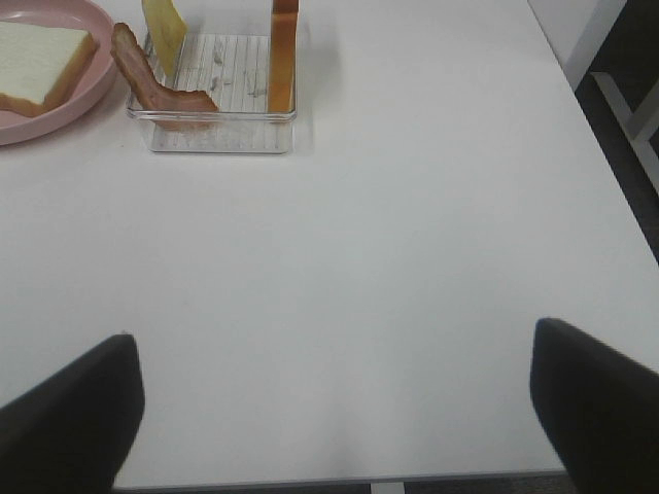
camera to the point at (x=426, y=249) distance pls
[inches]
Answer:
I'd say 15.8 in.
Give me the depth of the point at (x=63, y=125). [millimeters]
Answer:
438 mm from the camera.
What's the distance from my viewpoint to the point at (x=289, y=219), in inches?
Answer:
16.1 in.
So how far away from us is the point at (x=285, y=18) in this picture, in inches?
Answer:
The point at (x=285, y=18) sits about 15.5 in away.
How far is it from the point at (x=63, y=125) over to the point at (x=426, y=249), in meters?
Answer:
Looks like 0.320 m.
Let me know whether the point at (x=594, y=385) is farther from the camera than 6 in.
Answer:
nope
